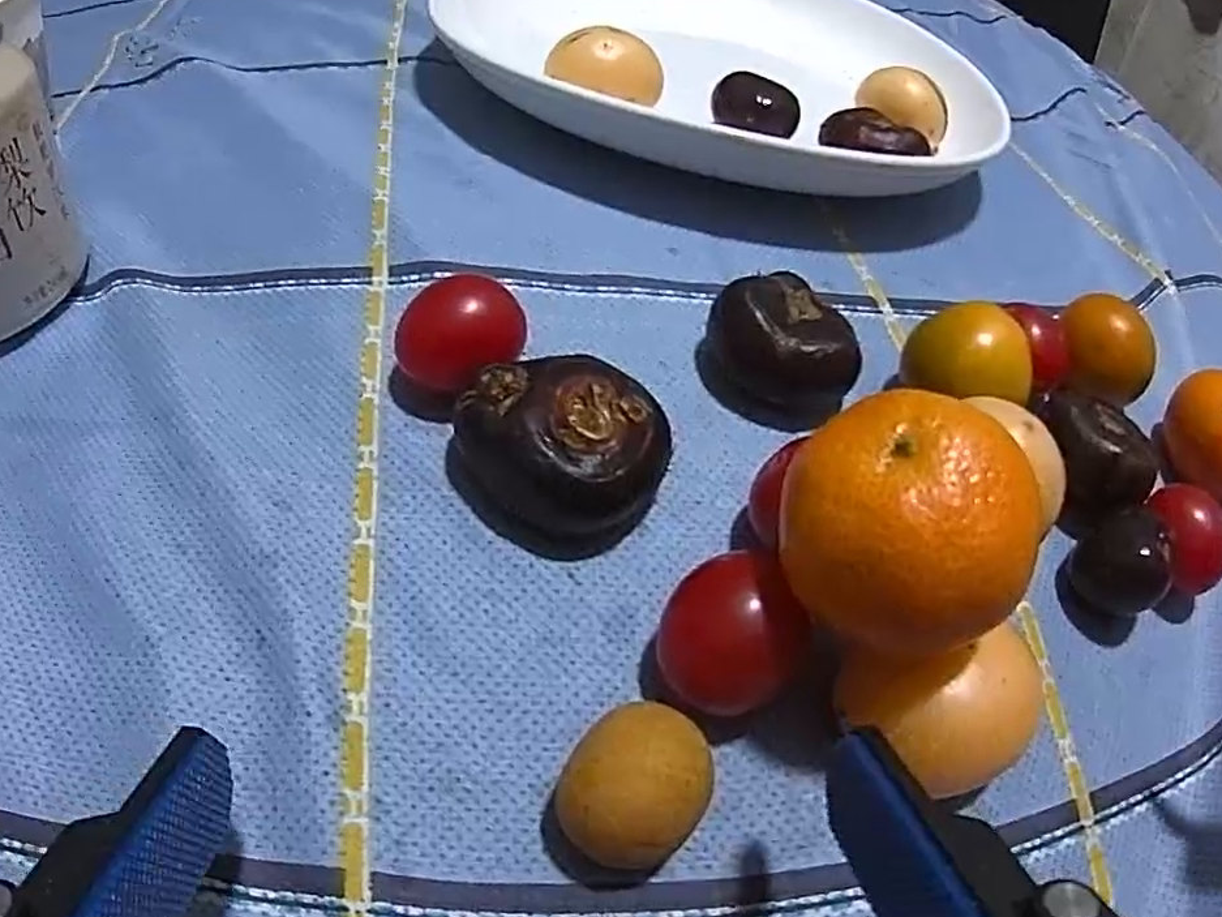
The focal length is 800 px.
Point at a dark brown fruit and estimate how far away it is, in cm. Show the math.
Position in the image: (564, 444)
Edges: (463, 392), (655, 489)
Size in the image = √((655 - 463)² + (489 - 392)²) = 215 px
True size ≈ 4.6 cm
Distance = focal length · true size / size in the image = 800 · 4.6 / 215 = 17.1 cm
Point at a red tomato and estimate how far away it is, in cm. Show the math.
Position in the image: (462, 325)
Edges: (398, 365), (513, 297)
Size in the image = √((513 - 398)² + (365 - 297)²) = 134 px
True size ≈ 3.1 cm
Distance = focal length · true size / size in the image = 800 · 3.1 / 134 = 18.5 cm
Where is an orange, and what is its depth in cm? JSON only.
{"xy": [912, 526], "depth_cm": 11.1}
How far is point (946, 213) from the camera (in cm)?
27.6
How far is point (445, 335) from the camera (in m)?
0.180
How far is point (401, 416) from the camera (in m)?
0.193
